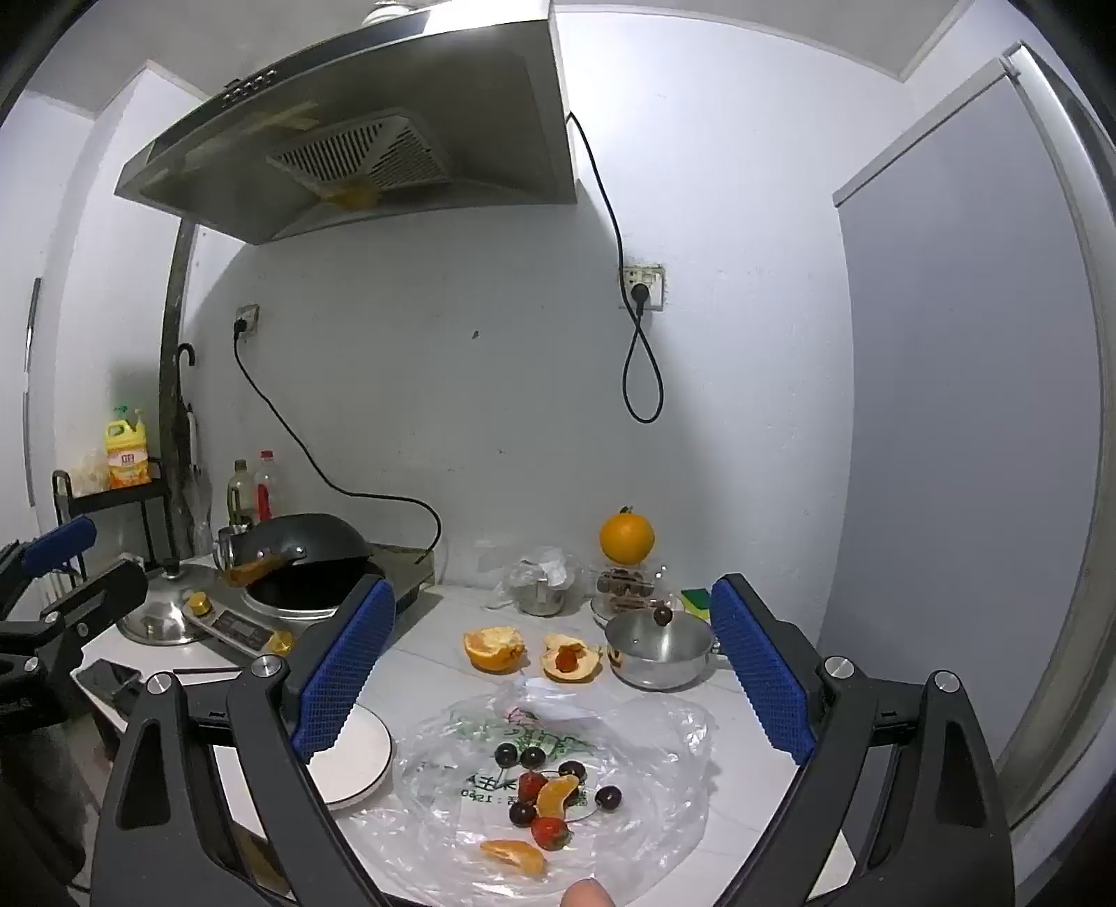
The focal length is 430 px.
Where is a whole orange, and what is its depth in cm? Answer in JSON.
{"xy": [626, 534], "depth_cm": 70.2}
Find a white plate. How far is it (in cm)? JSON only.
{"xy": [350, 769], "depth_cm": 33.6}
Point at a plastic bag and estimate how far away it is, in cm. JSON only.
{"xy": [451, 795], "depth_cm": 33.6}
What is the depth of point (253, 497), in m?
0.87
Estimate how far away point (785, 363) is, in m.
0.79
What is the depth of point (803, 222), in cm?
74.3
